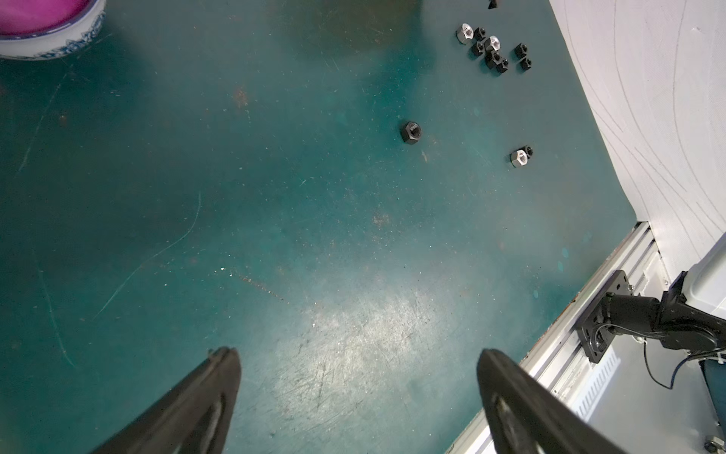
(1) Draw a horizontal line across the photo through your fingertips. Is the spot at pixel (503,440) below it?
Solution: Yes.
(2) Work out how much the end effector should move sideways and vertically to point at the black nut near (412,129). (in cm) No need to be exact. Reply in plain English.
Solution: Lining the jaws up with the black nut near (412,129) requires a translation of 7 centimeters right and 4 centimeters up.
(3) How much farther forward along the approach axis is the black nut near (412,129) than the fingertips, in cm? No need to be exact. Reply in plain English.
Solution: The gripper's remaining advance to be level with the black nut near (412,129) is 28 centimeters.
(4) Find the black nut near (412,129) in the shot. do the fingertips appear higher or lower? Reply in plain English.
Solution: The fingertips are lower in the shot.
